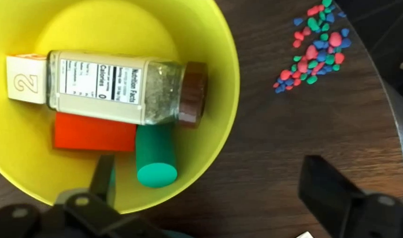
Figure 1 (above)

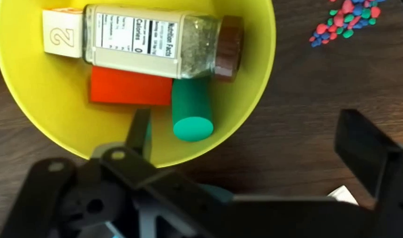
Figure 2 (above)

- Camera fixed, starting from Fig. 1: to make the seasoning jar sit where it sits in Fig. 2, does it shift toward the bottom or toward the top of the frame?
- toward the top
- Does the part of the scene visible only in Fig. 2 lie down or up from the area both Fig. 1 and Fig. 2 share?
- down
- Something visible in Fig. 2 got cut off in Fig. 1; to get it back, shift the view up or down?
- down
